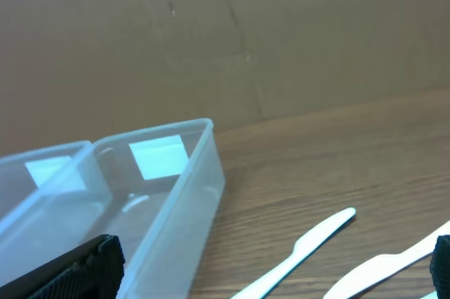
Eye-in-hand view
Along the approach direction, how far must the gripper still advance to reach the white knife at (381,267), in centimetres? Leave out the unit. 14.5
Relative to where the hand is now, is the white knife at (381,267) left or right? right
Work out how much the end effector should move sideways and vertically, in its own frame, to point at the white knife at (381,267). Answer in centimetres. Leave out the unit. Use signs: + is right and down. [9.7, 15.8]
